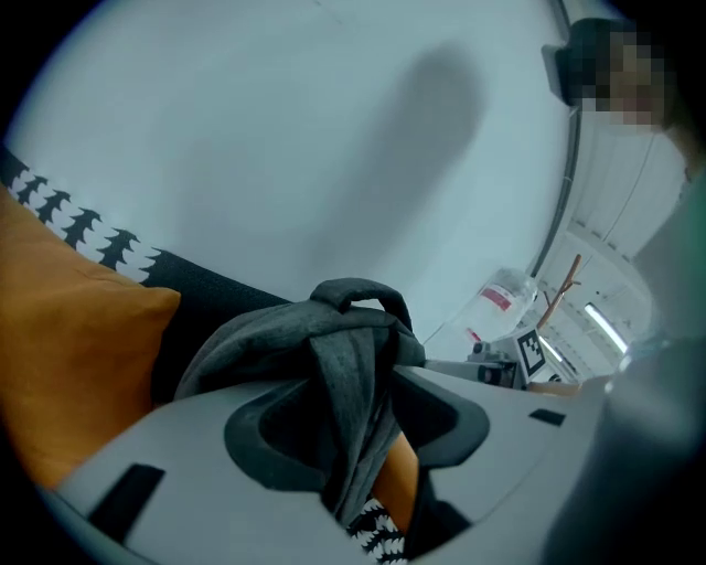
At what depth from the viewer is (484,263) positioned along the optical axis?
26.65 inches

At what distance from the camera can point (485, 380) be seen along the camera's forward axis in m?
0.15

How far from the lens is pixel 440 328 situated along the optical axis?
0.83 metres

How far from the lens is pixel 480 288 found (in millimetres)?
797

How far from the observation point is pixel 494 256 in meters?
0.69

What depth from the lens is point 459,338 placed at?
762mm

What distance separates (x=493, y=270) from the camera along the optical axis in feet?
2.48

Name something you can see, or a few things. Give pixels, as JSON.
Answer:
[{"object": "shoulder strap", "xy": [351, 403]}, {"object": "top carry handle", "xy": [356, 295]}]

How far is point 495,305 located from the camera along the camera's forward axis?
2.292 ft

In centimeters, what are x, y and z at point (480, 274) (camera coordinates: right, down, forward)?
(62.8, -4.3, 71.5)
